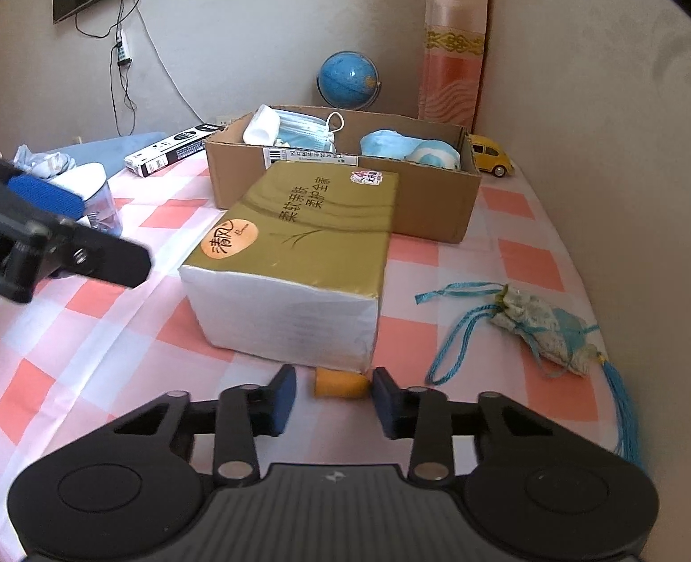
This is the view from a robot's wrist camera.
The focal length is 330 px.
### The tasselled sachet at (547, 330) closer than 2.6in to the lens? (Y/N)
N

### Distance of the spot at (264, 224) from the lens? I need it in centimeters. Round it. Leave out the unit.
16

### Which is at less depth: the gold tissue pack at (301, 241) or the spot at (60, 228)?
spot at (60, 228)

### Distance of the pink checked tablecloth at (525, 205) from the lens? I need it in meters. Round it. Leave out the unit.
0.33

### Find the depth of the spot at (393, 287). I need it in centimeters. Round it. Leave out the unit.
22

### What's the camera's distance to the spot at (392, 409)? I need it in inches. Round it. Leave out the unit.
4

